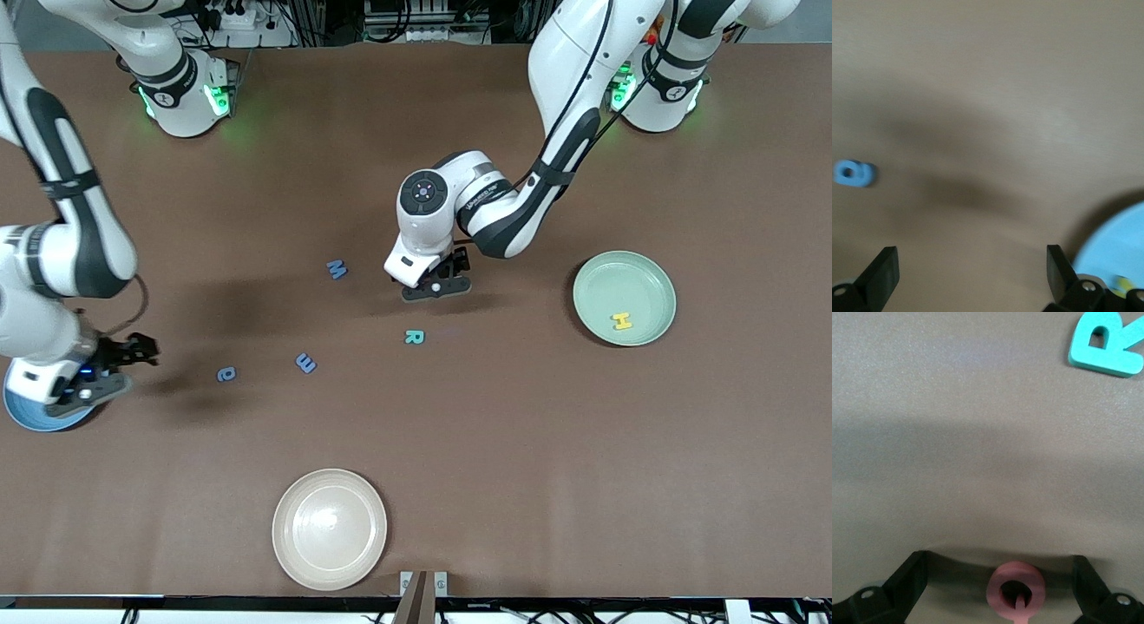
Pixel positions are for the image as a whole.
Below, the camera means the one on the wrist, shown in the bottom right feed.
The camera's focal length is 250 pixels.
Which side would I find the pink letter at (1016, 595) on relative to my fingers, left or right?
Right, as far as I can tell.

